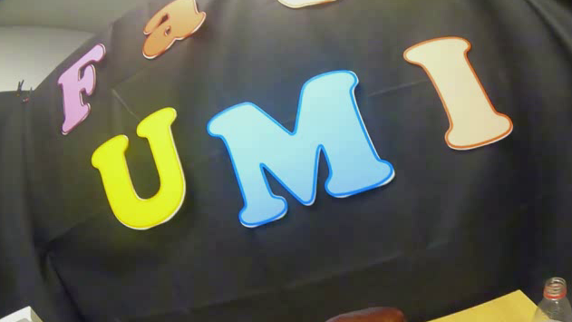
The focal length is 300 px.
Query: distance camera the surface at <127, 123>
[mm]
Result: 761 millimeters
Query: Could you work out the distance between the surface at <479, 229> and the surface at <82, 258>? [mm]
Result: 1179 millimeters
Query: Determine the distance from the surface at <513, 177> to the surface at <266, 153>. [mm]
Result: 569 millimeters
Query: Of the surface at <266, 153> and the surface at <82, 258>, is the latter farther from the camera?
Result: yes
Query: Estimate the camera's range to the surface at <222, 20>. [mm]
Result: 730 millimeters
